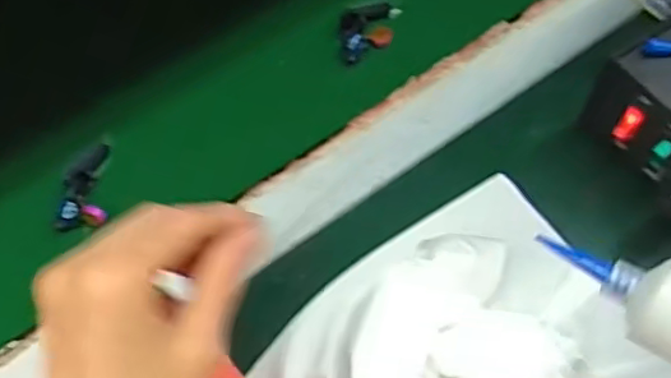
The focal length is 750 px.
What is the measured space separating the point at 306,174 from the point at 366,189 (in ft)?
0.115

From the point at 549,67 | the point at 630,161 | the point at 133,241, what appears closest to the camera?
the point at 133,241

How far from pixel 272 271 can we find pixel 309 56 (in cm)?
14.7

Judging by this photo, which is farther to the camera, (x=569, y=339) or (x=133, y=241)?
(x=569, y=339)

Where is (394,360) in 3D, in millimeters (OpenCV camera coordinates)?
(26, 75, 322)

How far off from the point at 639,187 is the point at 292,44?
0.218 m

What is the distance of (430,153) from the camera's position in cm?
42.0

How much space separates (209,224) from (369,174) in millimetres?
151

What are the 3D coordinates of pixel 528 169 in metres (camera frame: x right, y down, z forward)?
(0.109, -0.011, 0.423)

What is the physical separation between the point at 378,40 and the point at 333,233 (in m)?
0.134

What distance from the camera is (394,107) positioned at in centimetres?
43.6

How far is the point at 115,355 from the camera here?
0.246 meters

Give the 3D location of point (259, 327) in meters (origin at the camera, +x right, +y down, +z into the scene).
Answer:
(-0.038, 0.069, 0.370)

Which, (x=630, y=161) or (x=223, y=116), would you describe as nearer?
(x=630, y=161)

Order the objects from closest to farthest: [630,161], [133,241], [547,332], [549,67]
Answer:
[133,241] < [547,332] < [630,161] < [549,67]

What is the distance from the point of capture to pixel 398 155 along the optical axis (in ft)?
1.377

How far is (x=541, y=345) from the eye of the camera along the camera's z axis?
337 mm

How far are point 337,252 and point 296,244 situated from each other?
0.022 m

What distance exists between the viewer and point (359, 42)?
453 millimetres

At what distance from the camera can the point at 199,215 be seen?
0.283 metres

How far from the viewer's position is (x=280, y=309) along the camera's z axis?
375 mm

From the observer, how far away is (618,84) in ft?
1.258

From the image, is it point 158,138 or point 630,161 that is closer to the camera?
point 630,161
